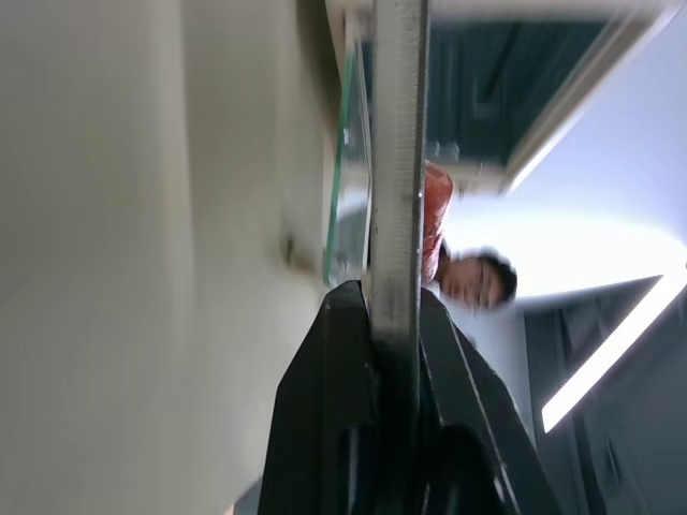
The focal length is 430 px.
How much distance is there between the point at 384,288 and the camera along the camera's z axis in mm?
63

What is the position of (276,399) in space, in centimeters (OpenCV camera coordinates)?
(-1.0, 2.1, 6.2)

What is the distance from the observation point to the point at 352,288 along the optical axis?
0.082 m

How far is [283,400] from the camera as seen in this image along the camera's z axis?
0.061 m

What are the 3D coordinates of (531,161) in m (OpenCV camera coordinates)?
(0.185, -0.096, 0.413)

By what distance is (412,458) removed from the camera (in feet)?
0.199

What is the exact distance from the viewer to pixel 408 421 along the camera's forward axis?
61mm

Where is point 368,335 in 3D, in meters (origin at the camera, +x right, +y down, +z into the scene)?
(0.004, 0.012, 0.067)

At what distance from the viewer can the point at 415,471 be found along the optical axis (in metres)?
0.060

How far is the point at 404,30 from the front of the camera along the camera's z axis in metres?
0.058

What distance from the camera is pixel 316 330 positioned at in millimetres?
72

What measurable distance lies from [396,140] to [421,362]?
3.3cm

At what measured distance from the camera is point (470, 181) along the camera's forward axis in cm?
45.5
